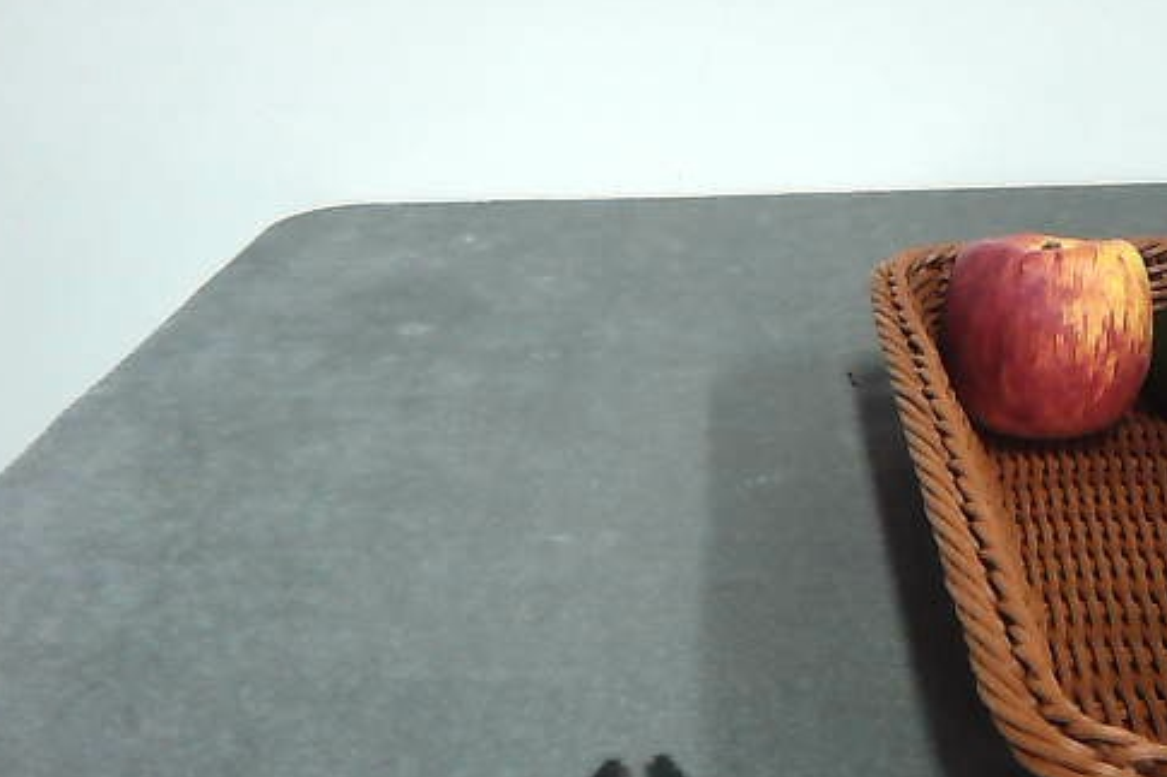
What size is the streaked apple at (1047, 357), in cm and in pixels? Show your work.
True size: about 6.8 cm
Edge pixels: (1047, 236), (1047, 439)
Apparent size = 439 - 236 = 203 px
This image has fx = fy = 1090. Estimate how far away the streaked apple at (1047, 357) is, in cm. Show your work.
Distance = focal length * true size / apparent size = 1090 * 6.8 / 203 = 36.5 cm
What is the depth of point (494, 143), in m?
0.69
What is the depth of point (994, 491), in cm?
36.5
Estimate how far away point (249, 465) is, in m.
0.43
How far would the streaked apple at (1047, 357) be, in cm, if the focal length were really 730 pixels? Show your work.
Distance = focal length * true size / apparent size = 730 * 6.8 / 203 = 24.5 cm
